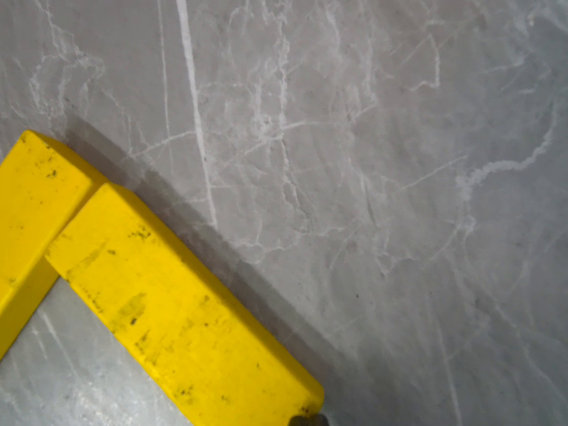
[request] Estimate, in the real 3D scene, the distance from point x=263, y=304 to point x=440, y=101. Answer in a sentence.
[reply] The distance of point x=263, y=304 from point x=440, y=101 is about 8.6 cm.
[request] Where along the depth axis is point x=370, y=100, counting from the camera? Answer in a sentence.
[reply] In this image, the depth of point x=370, y=100 is roughly 12.1 cm.
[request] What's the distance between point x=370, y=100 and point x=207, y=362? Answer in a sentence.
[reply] In the real scene, point x=370, y=100 and point x=207, y=362 are separated by 9.3 cm, point to point.
